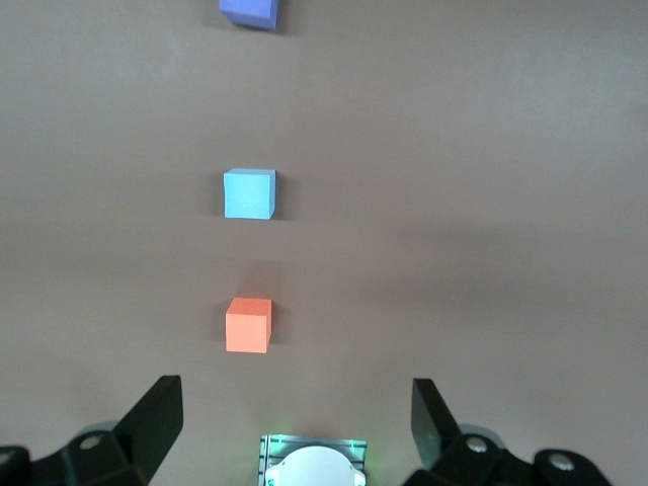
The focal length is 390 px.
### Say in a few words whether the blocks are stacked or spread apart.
Spread apart

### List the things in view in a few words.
Three colored blocks, a white-domed object, black gripper fingers

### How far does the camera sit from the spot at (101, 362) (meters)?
0.656 m

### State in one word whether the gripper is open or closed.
Open

